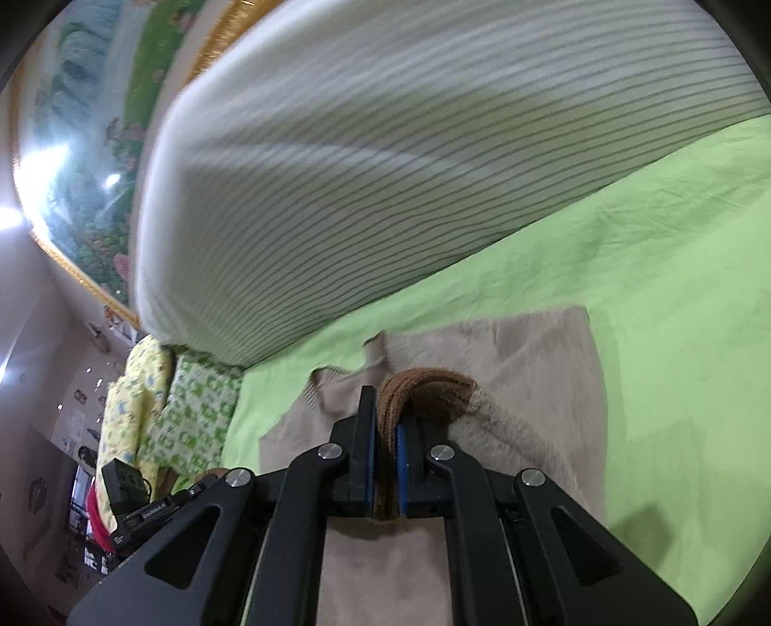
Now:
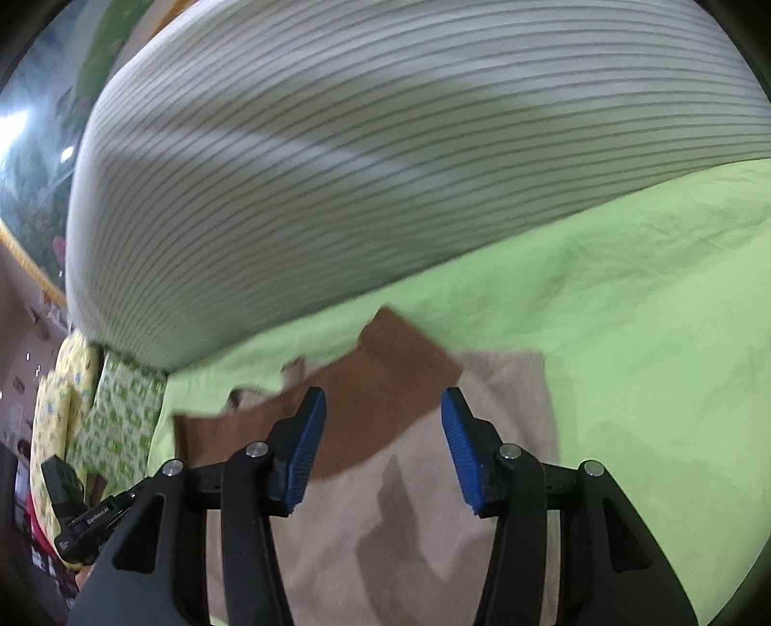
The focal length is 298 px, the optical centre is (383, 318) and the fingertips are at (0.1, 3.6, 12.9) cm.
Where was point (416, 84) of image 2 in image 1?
[458, 93]
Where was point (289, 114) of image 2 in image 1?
[358, 127]
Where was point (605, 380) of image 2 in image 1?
[641, 327]
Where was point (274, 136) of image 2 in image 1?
[346, 145]
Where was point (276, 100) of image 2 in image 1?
[345, 116]
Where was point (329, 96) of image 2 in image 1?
[390, 109]
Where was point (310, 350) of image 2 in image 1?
[389, 326]
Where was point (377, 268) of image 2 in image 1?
[445, 249]
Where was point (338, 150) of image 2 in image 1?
[403, 154]
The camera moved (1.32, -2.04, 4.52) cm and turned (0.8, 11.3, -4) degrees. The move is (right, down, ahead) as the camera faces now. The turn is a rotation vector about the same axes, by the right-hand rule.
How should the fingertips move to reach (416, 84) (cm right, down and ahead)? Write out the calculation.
Match in image 1: (458, 93)
Lens distortion: too large to triangulate
Depth by eye ≈ 14.8 cm
Right of the camera ≈ 2.2 cm
Down from the camera ≈ -15.3 cm
From the fingertips = (right, down, depth) − fingertips = (2.2, -15.3, 14.8) − (0.1, 3.6, 12.9) = (2.1, -18.9, 1.9) cm
Would the fingertips close on that exact spot? no
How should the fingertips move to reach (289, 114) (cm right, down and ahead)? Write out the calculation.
Match in image 1: (358, 127)
Lens distortion: too large to triangulate
Depth by eye ≈ 16.4 cm
Right of the camera ≈ -6.6 cm
Down from the camera ≈ -14.3 cm
From the fingertips = (right, down, depth) − fingertips = (-6.6, -14.3, 16.4) − (0.1, 3.6, 12.9) = (-6.7, -17.9, 3.5) cm
Would the fingertips close on that exact spot? no
